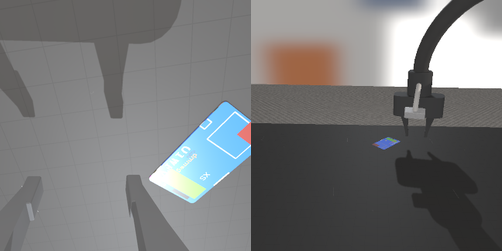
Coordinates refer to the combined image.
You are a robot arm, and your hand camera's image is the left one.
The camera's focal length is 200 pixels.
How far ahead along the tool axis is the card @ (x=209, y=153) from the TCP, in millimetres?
The along-axis distance from the fingertips to the card @ (x=209, y=153) works out to 36 mm.
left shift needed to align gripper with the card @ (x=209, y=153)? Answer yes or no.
No.
